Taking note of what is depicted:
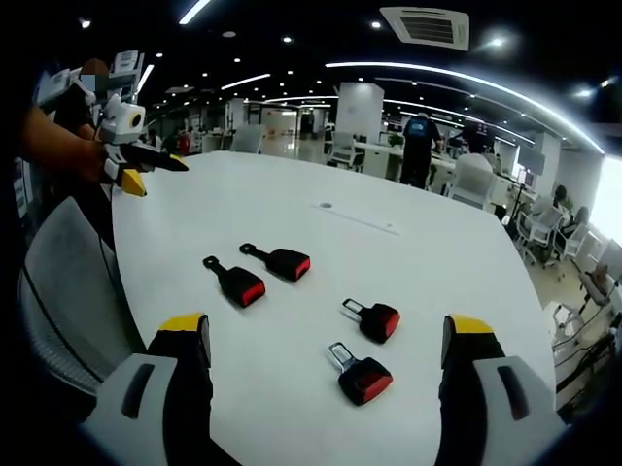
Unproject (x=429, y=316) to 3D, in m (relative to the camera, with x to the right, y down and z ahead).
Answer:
(0.196, 0.157, 0.301)

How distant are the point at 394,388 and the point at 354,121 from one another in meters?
5.54

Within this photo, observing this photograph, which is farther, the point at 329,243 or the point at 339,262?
the point at 329,243

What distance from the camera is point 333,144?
3.28m

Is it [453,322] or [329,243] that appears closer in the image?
[453,322]

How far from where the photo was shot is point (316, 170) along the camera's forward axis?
1253 mm

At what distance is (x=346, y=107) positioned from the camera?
4.75 metres

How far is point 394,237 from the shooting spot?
55.8 cm

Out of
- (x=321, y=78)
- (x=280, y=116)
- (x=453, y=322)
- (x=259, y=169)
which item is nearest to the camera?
(x=453, y=322)

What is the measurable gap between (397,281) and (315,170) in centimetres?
99.5

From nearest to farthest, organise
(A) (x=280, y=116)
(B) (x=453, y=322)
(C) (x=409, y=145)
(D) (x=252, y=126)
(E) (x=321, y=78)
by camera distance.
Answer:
(B) (x=453, y=322) < (D) (x=252, y=126) < (C) (x=409, y=145) < (E) (x=321, y=78) < (A) (x=280, y=116)

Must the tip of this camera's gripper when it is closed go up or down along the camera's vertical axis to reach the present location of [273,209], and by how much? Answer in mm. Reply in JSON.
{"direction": "up", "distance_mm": 125}

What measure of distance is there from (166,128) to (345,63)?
19.506 ft

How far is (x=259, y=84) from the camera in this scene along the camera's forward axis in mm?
5615

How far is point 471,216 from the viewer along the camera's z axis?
81.1 cm

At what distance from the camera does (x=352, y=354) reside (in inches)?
9.34

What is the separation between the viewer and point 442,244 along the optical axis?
1.787 ft

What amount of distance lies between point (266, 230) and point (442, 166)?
2938 mm

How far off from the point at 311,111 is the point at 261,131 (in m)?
5.36

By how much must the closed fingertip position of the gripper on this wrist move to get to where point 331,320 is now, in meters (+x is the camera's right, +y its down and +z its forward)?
(0.018, 0.082, 0.171)

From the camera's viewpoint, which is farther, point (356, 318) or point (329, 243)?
point (329, 243)

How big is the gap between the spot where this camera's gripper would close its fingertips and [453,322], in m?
0.08

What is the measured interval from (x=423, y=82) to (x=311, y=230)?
591.7 centimetres

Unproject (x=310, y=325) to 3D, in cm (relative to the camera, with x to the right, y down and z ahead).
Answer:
(-1.1, 14.6, 28.5)

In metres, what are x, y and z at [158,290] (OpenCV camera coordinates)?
(-0.300, 0.118, 0.289)

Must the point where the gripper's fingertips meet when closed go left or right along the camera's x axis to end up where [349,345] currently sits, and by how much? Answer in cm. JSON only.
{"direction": "right", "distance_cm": 4.0}

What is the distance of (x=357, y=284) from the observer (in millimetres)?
373
